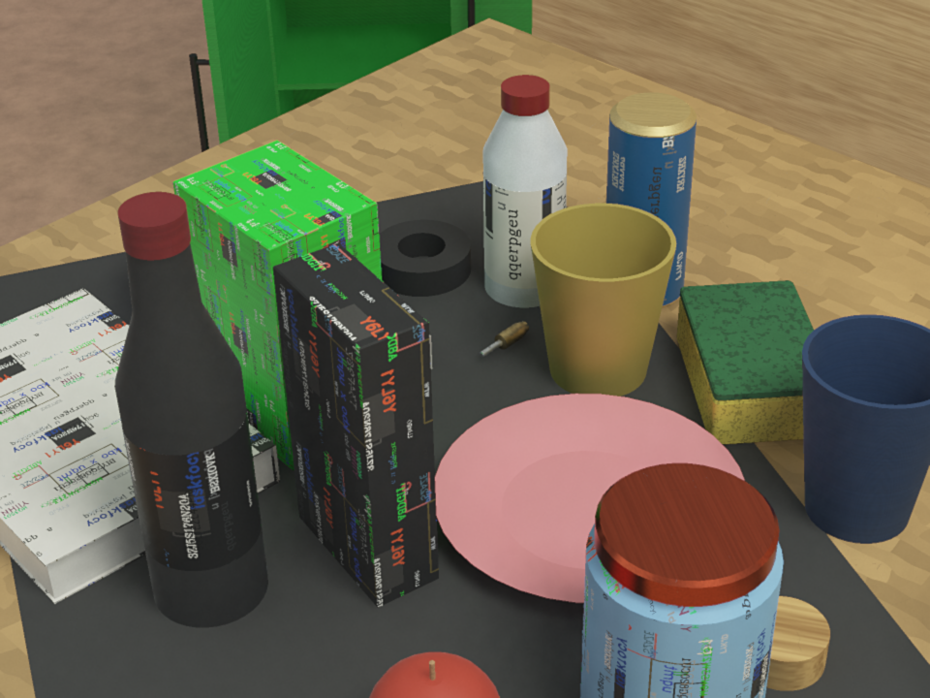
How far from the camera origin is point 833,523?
0.853 m

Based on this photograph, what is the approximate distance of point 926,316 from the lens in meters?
1.024

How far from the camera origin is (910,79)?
1207 mm

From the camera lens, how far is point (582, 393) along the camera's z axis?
960mm

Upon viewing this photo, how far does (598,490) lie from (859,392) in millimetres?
153

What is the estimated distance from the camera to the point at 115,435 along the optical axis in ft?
2.944

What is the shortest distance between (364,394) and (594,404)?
0.227 metres

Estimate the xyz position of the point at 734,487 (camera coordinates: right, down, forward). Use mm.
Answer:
(119, 61, 701)

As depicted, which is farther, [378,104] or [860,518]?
[378,104]

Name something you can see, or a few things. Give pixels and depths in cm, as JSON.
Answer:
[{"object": "plug", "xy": [507, 337], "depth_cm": 99.8}, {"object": "box", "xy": [359, 420], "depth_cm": 75.4}]

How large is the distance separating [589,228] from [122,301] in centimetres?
31.7

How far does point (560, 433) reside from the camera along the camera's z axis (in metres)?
0.920

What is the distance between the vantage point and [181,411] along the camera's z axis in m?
0.733

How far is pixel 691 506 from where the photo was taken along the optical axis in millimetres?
691

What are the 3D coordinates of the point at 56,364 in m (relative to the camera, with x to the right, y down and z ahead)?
(-0.244, 0.009, 0.953)

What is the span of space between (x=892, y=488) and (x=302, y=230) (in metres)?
0.335

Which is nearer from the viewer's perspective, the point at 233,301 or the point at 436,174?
the point at 233,301

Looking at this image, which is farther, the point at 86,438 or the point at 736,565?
the point at 86,438
